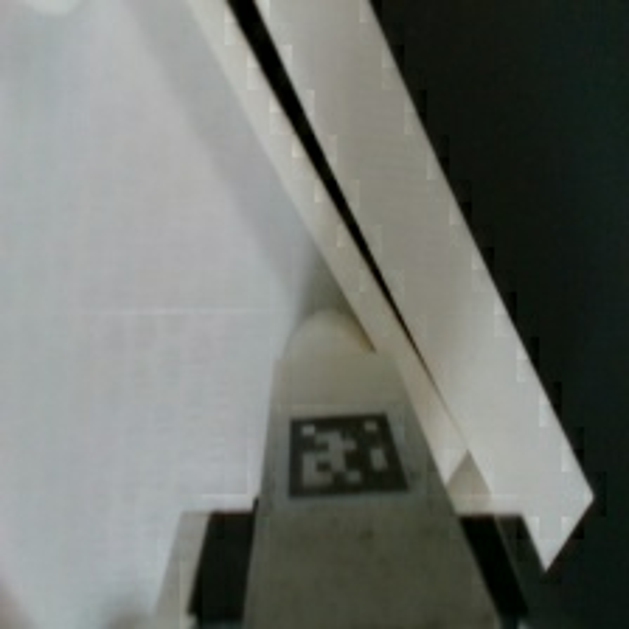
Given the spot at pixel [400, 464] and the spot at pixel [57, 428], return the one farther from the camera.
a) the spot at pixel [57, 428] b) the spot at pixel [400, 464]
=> a)
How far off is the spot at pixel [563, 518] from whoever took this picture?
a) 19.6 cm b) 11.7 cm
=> b)
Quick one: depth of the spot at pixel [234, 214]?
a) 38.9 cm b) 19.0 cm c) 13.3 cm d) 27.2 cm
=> c)
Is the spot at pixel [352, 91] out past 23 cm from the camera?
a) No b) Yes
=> a)
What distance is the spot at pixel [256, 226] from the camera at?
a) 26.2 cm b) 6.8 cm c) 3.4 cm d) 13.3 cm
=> d)
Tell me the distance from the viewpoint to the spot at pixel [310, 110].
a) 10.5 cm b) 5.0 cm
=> a)
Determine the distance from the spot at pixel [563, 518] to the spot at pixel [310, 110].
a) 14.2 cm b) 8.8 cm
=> b)
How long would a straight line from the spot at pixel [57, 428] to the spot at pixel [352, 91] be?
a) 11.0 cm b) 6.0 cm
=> a)
